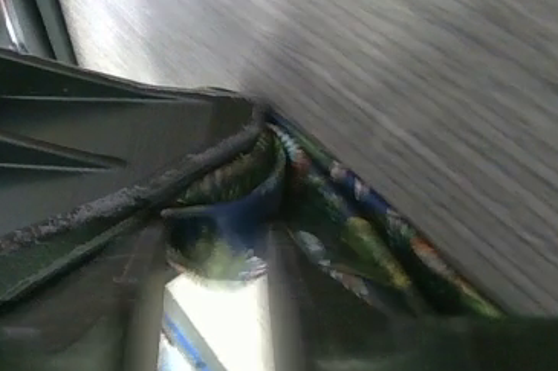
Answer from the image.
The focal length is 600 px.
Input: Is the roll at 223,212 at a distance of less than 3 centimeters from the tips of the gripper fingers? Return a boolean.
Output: True
